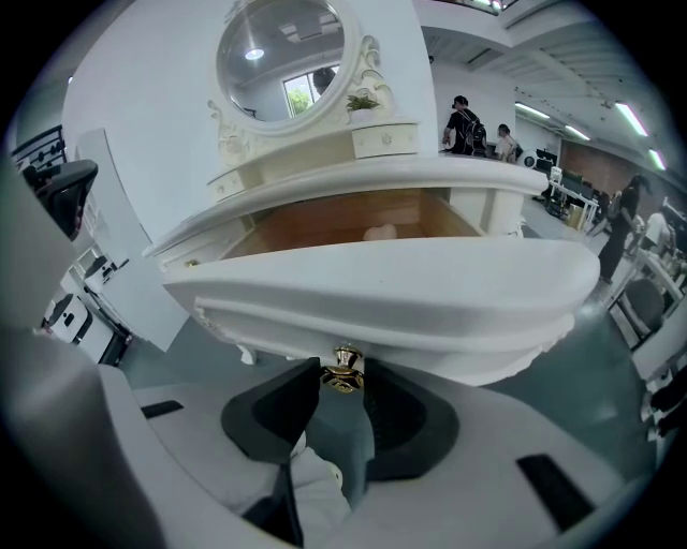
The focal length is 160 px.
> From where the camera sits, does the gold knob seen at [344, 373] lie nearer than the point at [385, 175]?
yes
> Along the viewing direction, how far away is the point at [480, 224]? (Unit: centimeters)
21.2 cm
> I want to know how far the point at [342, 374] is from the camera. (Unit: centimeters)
9.5 cm
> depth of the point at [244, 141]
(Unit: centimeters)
42.6 cm
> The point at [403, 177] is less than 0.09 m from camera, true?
no
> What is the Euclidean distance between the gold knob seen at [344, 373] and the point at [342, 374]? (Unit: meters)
0.001 m
